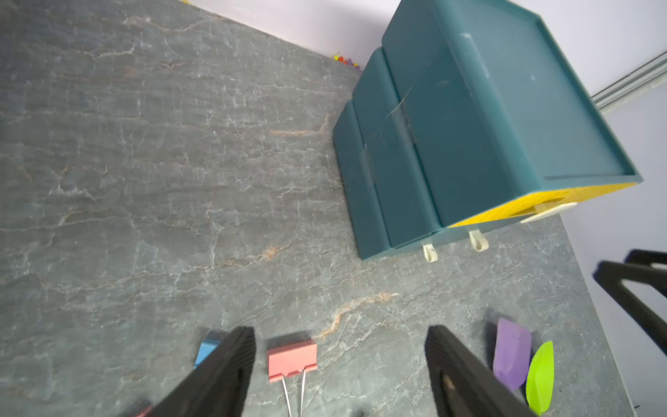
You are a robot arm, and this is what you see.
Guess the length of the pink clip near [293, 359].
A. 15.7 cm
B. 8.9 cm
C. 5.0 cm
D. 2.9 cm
C.
